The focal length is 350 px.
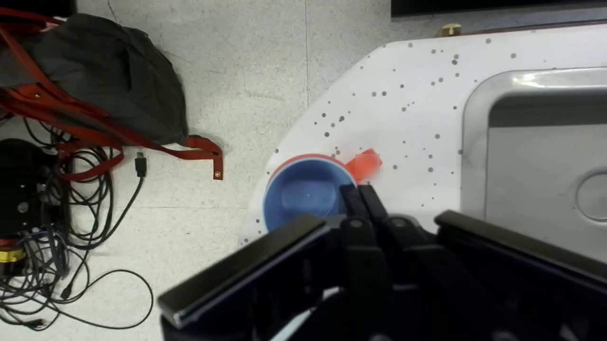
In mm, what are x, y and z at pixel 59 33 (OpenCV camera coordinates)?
(-374, -212, 536)

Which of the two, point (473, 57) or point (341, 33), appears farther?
point (341, 33)

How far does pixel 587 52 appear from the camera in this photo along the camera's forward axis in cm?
21.1

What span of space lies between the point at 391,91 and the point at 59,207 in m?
0.967

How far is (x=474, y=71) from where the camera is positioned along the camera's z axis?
0.223m

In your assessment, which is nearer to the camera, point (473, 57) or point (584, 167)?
point (473, 57)

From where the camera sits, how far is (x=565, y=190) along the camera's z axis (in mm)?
268

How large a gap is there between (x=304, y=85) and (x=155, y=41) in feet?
1.241

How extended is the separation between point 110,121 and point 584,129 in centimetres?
71.2

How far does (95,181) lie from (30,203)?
0.477 feet

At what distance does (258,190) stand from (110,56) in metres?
0.499

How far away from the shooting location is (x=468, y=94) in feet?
0.740

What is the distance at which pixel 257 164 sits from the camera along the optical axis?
819 mm

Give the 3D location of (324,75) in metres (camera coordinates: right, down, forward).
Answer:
(0.048, -0.214, 0.777)

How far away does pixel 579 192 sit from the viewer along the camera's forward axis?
0.267 metres

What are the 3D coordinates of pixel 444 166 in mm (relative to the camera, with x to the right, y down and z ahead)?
(95, -3, 233)

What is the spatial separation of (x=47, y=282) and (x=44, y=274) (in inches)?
1.10

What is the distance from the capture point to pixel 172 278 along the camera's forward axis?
0.883 meters

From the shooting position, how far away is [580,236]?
27.0cm

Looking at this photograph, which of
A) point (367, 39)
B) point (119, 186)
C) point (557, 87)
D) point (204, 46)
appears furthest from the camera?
point (119, 186)

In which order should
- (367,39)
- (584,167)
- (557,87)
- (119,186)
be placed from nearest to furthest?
(557,87) < (584,167) < (367,39) < (119,186)

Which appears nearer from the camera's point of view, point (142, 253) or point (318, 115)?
point (318, 115)

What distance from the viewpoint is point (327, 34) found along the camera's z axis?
0.770 meters
